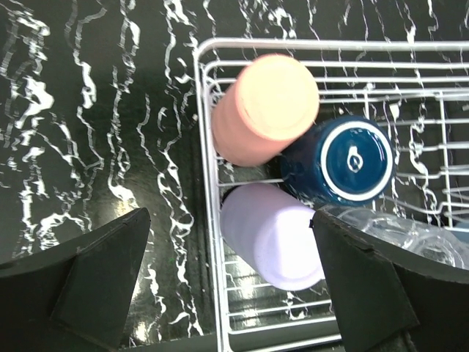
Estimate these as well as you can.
Question: If every pixel's y is replaced by the image height minus y, which side of the salmon-pink cup at 269,106 does the blue cup at 341,163 land on, right or left?
Answer: Right.

Question: Suppose a pointer is wrongly resting on the blue cup at 341,163 instead of the salmon-pink cup at 269,106. To fix it, should it slide right or left in the picture?
Answer: Left.

Question: Bucketing x into two bins where bin 0 is the right half, which does the part of the rack at 411,87 fall in, column 1 or column 0?
Answer: Column 0.

